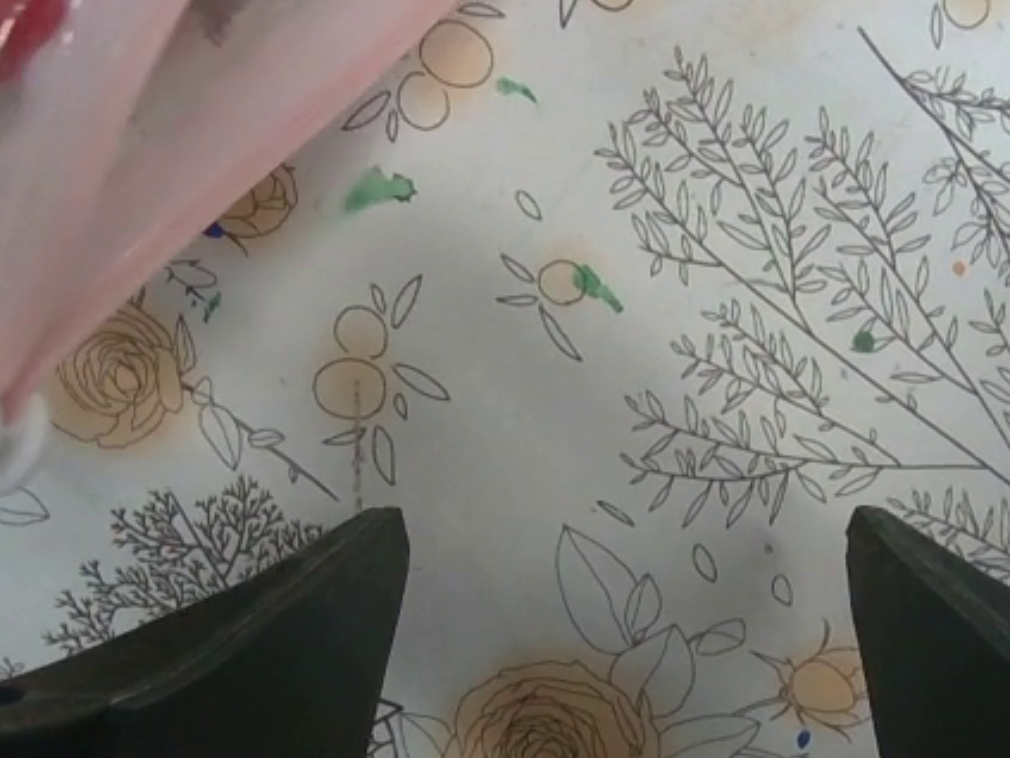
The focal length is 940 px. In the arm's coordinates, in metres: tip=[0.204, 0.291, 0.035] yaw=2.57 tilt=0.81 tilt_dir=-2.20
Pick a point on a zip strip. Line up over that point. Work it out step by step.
Zip strip: pixel (279, 125)
Where the gripper would land: (618, 509)
Offset right in the image ~ -0.058 m
Offset up in the image ~ 0.068 m
Image right, in the arm's axes = (cos(yaw), sin(yaw)) = (cos(2.57), sin(2.57)) = (-0.841, 0.541)
Image up, in the arm's axes = (-sin(yaw), cos(yaw)) = (-0.541, -0.841)
Move = offset right * image right + offset up * image up = -0.058 * (-0.841, 0.541) + 0.068 * (-0.541, -0.841) = (0.012, -0.089) m
New position = tip + move = (0.204, 0.291) + (0.012, -0.089) = (0.216, 0.202) m
Distance to move = sqrt(0.012**2 + (-0.089)**2) = 0.090 m
Lined up before the move (within 0.02 m)? 0.090 >= 0.02, so no
